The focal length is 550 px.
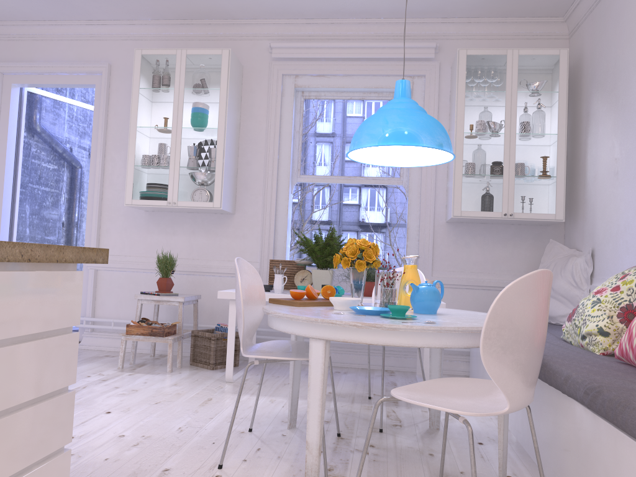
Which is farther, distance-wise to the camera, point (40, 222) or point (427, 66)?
point (40, 222)

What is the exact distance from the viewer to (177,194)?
4.44m

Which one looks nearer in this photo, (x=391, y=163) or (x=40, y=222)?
(x=391, y=163)

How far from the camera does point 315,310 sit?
7.82 ft

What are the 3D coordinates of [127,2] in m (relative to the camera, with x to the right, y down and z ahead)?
(-1.58, -1.96, 4.57)

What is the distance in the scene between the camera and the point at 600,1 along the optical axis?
3.88 meters

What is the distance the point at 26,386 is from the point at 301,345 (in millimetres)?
1463

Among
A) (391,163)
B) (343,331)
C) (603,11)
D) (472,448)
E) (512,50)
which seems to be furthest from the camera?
(512,50)

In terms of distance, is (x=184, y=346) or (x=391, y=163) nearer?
(x=391, y=163)

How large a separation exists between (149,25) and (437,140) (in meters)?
3.38

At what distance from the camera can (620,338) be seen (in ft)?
8.00

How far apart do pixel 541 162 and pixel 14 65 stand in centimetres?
469

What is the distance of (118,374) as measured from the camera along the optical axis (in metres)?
3.83

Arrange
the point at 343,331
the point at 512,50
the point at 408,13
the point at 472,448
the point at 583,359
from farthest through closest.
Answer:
1. the point at 408,13
2. the point at 512,50
3. the point at 583,359
4. the point at 343,331
5. the point at 472,448

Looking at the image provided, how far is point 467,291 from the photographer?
178 inches

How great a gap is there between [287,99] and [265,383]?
2.45 meters

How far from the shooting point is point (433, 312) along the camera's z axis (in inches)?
96.8

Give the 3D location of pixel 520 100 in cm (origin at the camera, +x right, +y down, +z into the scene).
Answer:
(153, -105, 417)

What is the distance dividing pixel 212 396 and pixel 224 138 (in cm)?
207

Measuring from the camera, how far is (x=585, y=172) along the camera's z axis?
4.05 m

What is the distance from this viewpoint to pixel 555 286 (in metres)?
3.99

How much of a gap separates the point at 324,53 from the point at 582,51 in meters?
2.03

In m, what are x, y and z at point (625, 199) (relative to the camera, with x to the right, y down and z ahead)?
(1.87, -0.24, 3.34)
